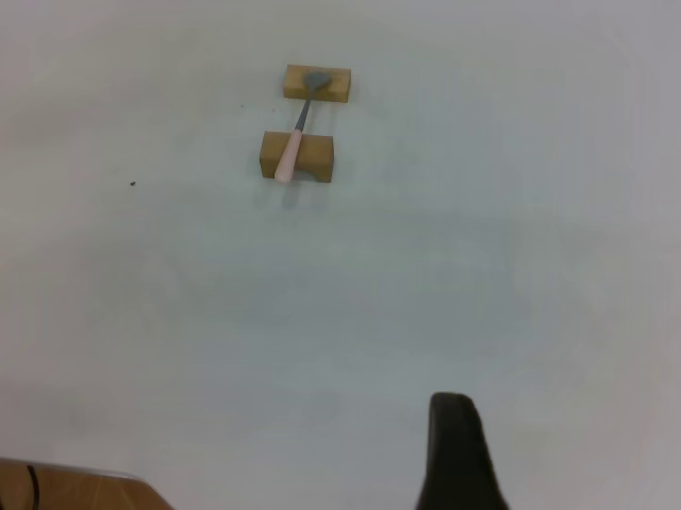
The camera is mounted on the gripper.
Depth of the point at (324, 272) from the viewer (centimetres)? 52.7 cm
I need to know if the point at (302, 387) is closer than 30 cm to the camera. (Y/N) N
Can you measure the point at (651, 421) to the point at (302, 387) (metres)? 0.253 m
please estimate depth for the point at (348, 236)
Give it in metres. 0.543 m
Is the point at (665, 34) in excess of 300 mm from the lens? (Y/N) Y
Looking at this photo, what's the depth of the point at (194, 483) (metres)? 0.449 m
